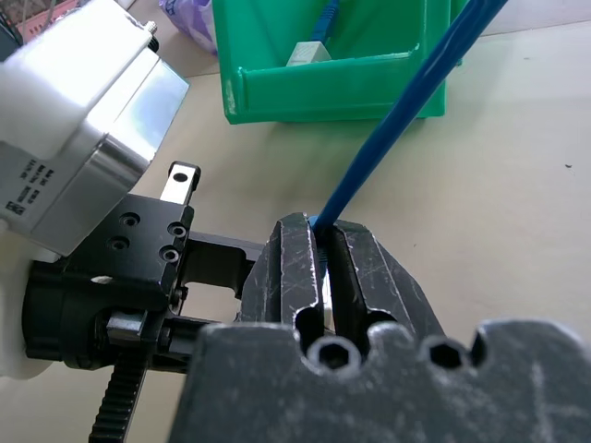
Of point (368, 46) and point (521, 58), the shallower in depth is point (521, 58).
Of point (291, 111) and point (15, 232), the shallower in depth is point (15, 232).
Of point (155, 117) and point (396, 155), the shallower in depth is point (155, 117).
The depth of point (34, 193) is 3 inches.
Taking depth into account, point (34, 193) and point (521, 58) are 9 inches apart.
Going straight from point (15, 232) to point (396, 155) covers 6 inches.
